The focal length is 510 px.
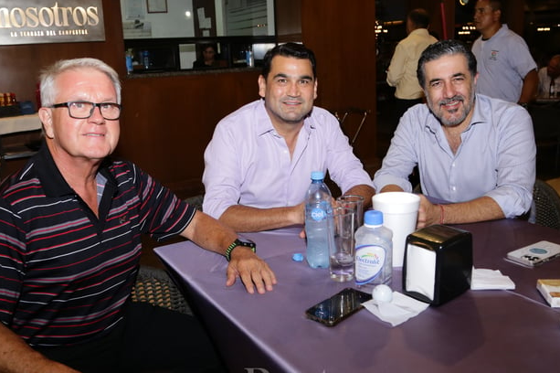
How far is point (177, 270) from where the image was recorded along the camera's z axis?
1.54m

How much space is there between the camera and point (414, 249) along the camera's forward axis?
1217mm

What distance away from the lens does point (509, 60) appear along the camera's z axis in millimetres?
4605

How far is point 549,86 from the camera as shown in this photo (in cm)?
772

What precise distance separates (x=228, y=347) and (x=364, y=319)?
13.7 inches

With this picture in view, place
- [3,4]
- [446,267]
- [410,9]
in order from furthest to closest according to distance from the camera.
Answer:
[410,9] > [3,4] > [446,267]

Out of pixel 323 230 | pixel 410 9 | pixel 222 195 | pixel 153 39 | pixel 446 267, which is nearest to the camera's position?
pixel 446 267

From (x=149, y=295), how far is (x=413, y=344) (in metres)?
1.07

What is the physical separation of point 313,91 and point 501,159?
864 millimetres

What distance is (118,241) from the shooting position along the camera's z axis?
1542mm

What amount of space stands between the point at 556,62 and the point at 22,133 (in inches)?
281

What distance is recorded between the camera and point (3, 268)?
128 centimetres

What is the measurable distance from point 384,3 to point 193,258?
713cm

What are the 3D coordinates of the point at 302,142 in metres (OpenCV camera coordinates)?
(0.11, -0.21, 2.35)

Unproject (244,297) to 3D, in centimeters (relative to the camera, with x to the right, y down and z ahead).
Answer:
(-9, 29, 130)

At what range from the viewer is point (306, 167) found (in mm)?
2341

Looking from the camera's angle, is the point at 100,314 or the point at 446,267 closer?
the point at 446,267

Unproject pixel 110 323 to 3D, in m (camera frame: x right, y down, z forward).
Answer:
(-0.54, 0.44, 1.61)

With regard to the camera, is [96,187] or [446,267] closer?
[446,267]

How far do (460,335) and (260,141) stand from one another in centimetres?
139

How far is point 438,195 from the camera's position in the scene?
7.63 feet

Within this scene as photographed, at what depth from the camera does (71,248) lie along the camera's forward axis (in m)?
1.42
